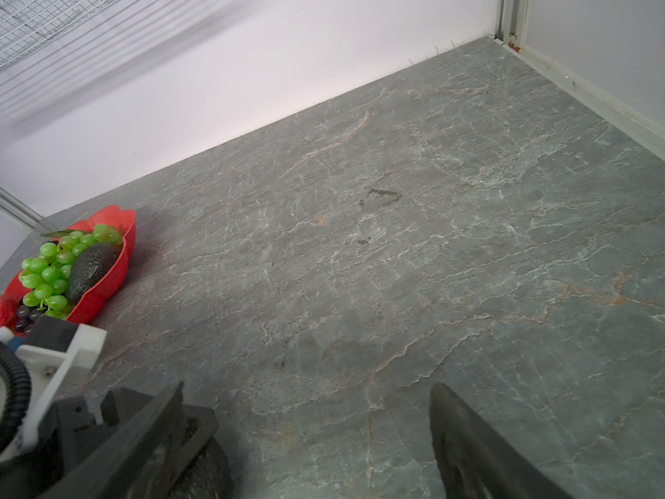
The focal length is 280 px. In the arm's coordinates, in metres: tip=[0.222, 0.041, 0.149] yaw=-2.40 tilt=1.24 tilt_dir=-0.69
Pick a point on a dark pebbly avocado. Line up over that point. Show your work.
Dark pebbly avocado: at (97, 258)
Going straight down, the gripper lands at: (378, 457)
Gap right in the image ≈ -0.336 m
Gap up in the image ≈ 0.221 m
Image right, in the arm's axes = (cos(yaw), sin(yaw)) = (cos(-2.40), sin(-2.40)) = (-0.737, -0.675)
Image up, in the arm's axes = (-sin(yaw), cos(yaw)) = (0.675, -0.737)
Move = gap right * image right + gap up * image up = -0.336 * (-0.737, -0.675) + 0.221 * (0.675, -0.737) = (0.397, 0.064) m
Target = tip + move = (0.222, 0.041) + (0.397, 0.064) = (0.619, 0.105) m
Length of the move = sqrt(0.397^2 + 0.064^2) = 0.402 m
Lined up before the move (within 0.02 m)? 0.402 >= 0.02, so no
